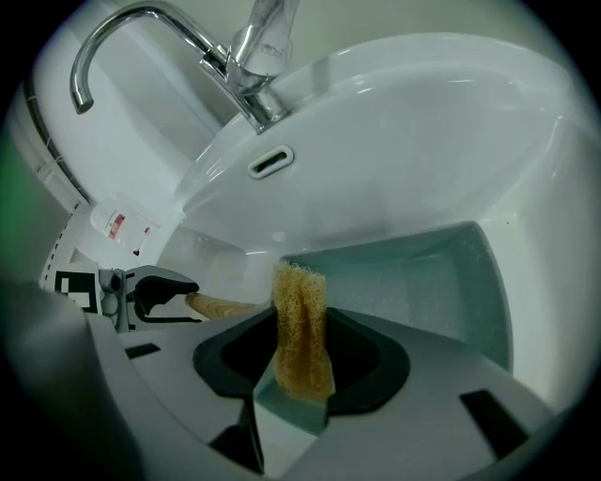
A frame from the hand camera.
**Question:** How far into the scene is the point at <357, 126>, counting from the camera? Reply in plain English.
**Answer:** The camera depth at the point at <357, 126> is 3.1in.

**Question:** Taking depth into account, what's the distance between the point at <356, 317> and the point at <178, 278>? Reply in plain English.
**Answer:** A string stretched from the point at <356, 317> to the point at <178, 278> would measure 9.4in.

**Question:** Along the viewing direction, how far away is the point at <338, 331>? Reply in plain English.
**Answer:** The point at <338, 331> sits 3.0in from the camera.

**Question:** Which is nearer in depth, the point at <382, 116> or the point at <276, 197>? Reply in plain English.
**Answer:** Between the point at <276, 197> and the point at <382, 116>, the nearer to the camera turns out to be the point at <382, 116>.

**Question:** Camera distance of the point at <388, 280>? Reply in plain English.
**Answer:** The distance between the lens and the point at <388, 280> is 4.8in.

